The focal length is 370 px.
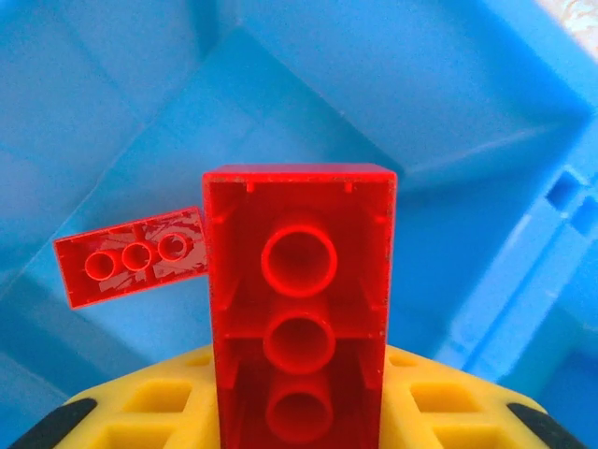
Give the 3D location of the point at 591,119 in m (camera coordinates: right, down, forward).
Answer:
(0.086, -0.031, 0.105)

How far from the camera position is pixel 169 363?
79 millimetres

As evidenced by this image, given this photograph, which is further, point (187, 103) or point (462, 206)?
point (187, 103)

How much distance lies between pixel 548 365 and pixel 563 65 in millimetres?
199

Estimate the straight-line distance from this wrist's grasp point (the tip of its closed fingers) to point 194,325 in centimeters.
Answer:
11.2

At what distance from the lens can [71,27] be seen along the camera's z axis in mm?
101

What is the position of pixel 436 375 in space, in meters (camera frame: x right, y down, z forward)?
(0.028, 0.030, 0.073)

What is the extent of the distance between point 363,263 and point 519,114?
0.088 m

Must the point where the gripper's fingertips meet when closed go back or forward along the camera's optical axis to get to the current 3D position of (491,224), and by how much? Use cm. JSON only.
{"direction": "forward", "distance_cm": 1.9}

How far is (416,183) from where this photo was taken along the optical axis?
0.190 m

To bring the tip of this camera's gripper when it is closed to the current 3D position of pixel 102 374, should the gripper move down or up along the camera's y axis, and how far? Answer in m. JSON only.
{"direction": "down", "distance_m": 0.041}

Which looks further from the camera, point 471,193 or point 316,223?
point 471,193

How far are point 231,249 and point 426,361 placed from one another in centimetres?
4.8

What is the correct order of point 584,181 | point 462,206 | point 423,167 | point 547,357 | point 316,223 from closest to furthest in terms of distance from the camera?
point 316,223, point 584,181, point 462,206, point 423,167, point 547,357

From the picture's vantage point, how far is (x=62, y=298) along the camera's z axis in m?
0.181

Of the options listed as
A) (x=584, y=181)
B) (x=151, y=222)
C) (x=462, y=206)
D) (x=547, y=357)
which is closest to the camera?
(x=584, y=181)

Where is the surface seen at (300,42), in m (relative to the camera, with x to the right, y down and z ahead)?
(0.003, -0.085, 0.170)

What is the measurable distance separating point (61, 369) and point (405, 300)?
17.0cm

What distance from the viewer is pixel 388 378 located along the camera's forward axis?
0.237 ft

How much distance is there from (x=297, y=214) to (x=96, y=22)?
0.092m

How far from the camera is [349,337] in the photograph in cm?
6.9

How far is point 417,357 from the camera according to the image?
8.1 centimetres

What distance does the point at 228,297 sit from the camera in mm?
70

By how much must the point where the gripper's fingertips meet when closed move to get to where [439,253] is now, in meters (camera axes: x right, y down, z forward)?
(0.049, -0.025, 0.032)

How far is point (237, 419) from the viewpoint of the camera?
7.5cm

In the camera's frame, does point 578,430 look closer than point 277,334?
No
